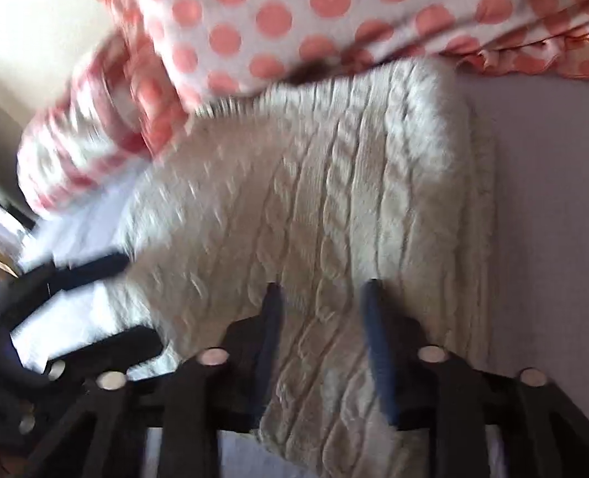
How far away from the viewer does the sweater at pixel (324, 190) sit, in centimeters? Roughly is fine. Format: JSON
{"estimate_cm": 17}
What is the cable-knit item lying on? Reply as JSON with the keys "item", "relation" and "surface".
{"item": "cable-knit item", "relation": "on", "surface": "greyish-purple cloth"}
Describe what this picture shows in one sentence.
Black gripper fingers are in front of a cream cable-knit textile lying on a greyish-purple surface, with pink fabric with reddish dots behind it.
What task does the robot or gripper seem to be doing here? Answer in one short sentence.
It seems to be folding or handling a piece of knitted fabric.
